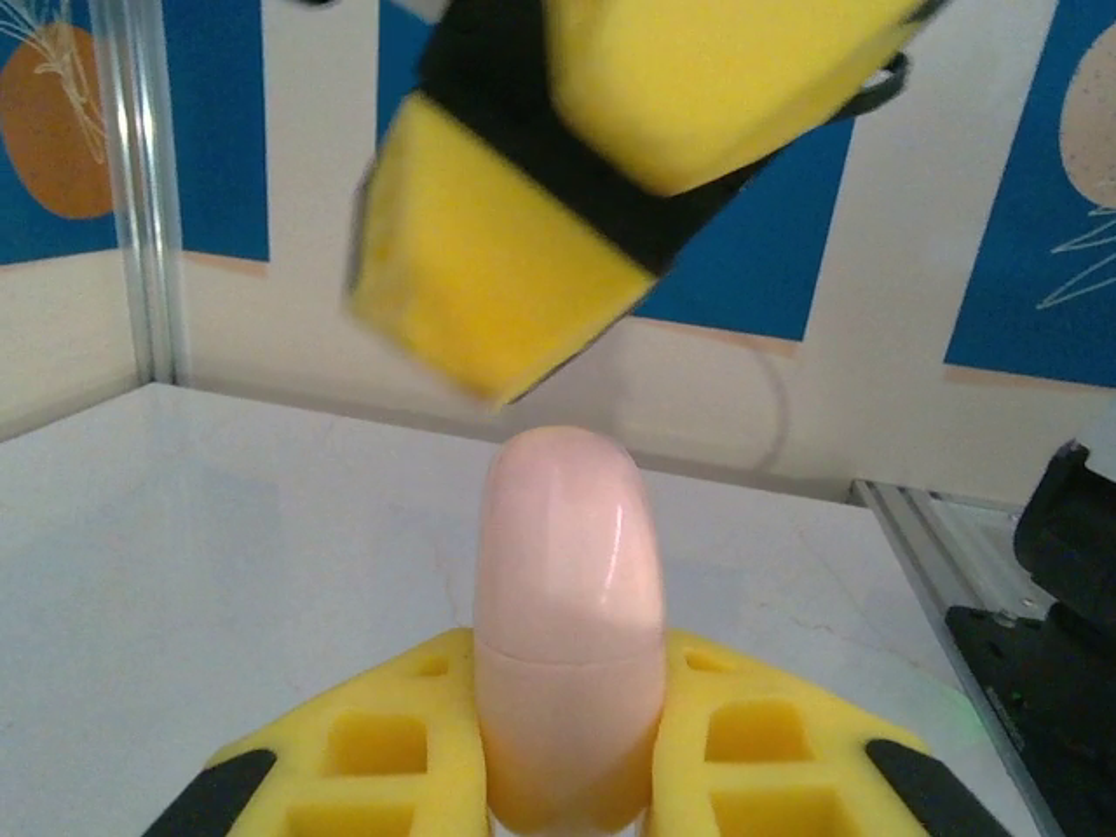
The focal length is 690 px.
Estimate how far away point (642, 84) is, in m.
0.062
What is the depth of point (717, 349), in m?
0.643
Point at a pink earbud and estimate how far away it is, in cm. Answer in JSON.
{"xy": [567, 611], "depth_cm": 6.4}
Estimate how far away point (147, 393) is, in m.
0.663
